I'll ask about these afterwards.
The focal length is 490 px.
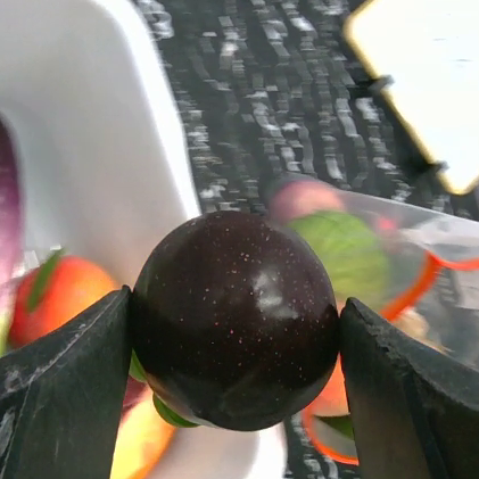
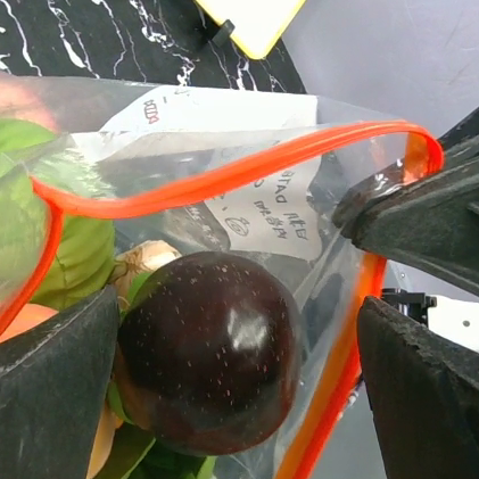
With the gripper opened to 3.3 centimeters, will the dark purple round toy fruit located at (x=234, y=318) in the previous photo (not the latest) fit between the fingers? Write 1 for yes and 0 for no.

0

